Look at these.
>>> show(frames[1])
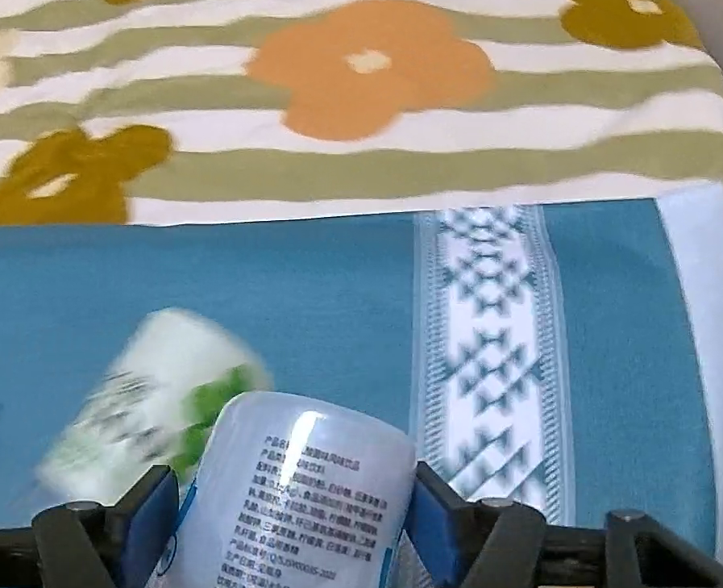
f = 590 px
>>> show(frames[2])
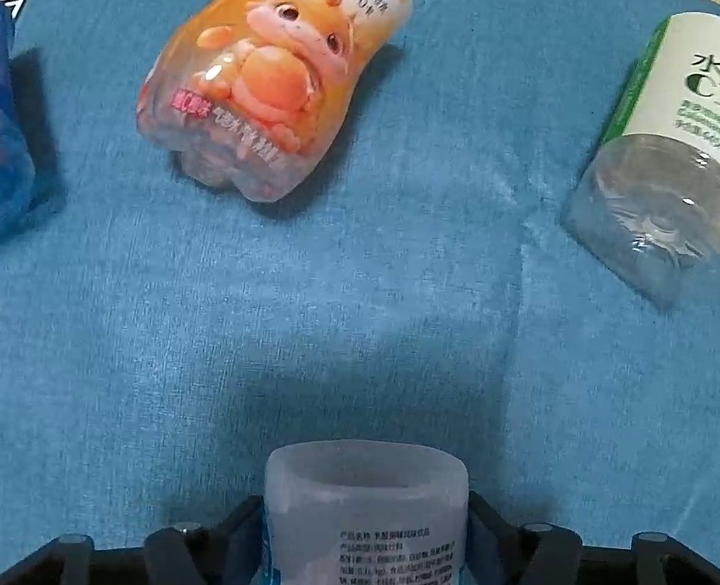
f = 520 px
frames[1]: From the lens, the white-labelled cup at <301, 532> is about 11.0 cm away.
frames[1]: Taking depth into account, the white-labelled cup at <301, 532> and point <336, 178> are 52.7 cm apart.
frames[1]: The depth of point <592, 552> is 8.2 cm.
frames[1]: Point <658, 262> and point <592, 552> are 26.8 cm apart.
